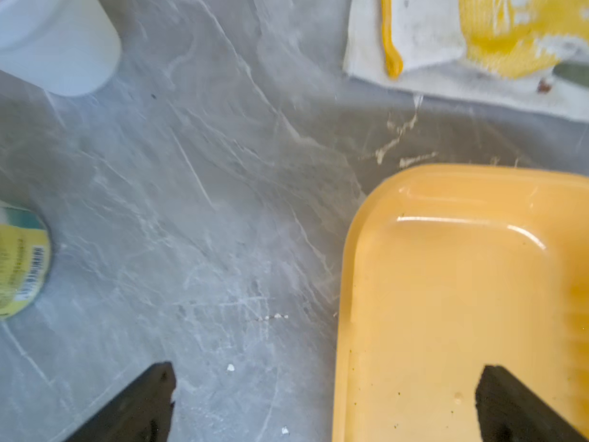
Operator: Across and up/down, how far is the work glove near (530, 2) from where the TCP is pointing? Reply in plain English.
Robot: The planar move that aligns the end effector with the work glove near (530, 2) is 15.2 centimetres right and 10.5 centimetres up.
Operator: What's the depth to the work glove near (530, 2)? Reply in plain English.
Robot: The distance between the lens and the work glove near (530, 2) is 23.1 centimetres.
